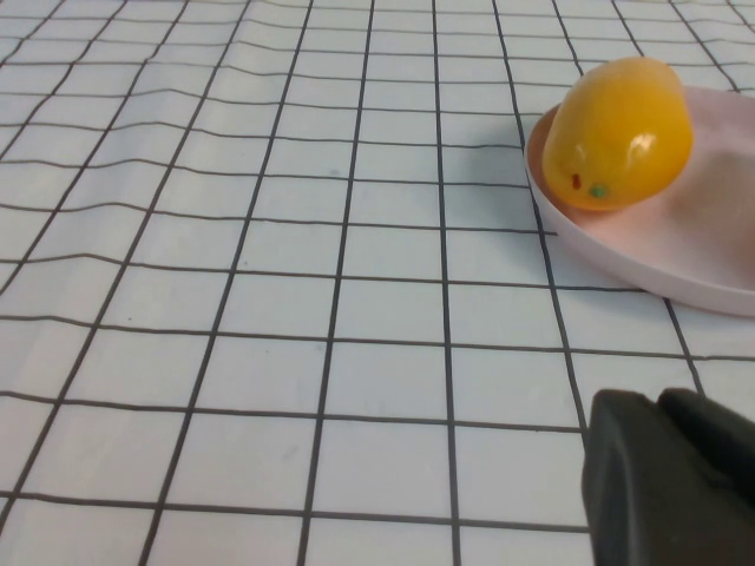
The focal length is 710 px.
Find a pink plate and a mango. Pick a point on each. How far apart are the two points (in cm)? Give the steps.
Pink plate: pixel (696, 252), depth ≈ 32.4 cm
Mango: pixel (617, 135), depth ≈ 30.3 cm
Difference in the image plane ≈ 6.5 cm
Depth difference = 32.4 - 30.3 = 2.1 cm
Straight-line distance = sqrt(difference in the image plane^2 + depth difference^2) = sqrt(6.5^2 + 2.1^2) = 6.8 cm
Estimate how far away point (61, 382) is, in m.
0.27
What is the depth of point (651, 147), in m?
0.30
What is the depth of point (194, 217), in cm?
34.2
